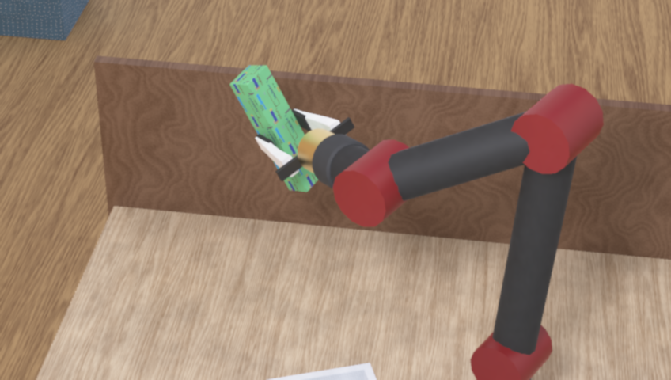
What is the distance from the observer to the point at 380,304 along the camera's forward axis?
2219 mm

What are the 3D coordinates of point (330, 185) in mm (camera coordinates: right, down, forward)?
(-7, -6, 1777)

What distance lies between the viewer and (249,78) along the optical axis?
189.3cm

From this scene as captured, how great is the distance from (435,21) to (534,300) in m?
3.178

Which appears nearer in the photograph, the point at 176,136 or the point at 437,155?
the point at 437,155

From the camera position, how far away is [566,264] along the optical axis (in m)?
2.310

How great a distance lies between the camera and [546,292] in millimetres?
1793

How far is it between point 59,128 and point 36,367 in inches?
42.22

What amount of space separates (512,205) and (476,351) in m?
0.494

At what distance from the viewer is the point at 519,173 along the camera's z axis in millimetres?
2266

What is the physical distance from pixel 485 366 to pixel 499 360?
0.029 m

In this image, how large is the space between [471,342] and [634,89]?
2.567 meters

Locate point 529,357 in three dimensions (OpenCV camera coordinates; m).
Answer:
(0.258, 0.222, 1.850)

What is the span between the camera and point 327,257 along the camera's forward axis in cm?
231.3

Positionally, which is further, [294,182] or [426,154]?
[294,182]

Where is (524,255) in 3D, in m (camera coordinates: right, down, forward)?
(0.236, 0.082, 1.743)

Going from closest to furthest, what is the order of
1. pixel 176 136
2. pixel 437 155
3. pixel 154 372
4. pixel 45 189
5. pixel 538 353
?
1. pixel 437 155
2. pixel 538 353
3. pixel 154 372
4. pixel 176 136
5. pixel 45 189

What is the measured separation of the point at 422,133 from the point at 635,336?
1.519 feet

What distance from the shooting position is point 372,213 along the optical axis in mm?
1692

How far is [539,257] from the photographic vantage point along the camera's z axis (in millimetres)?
1740

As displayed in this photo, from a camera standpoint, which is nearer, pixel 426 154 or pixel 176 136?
pixel 426 154

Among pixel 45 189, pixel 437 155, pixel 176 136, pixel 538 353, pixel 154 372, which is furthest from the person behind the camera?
pixel 45 189

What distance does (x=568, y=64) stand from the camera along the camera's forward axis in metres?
4.654
